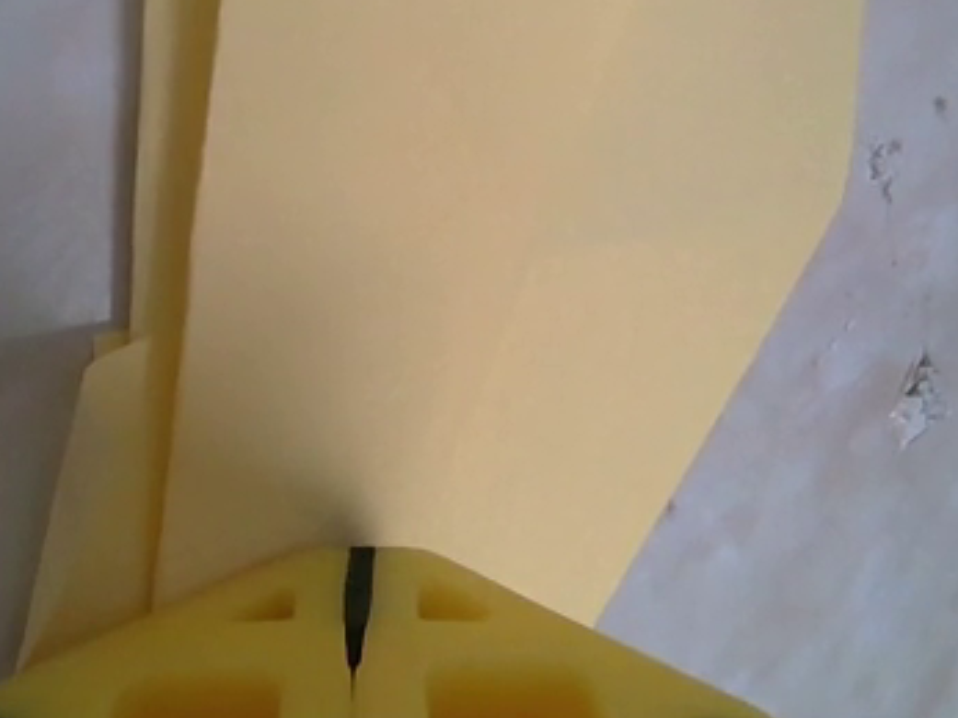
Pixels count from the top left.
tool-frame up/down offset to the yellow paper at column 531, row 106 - 0.04 metres up.
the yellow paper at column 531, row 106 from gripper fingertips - 0.05 metres.
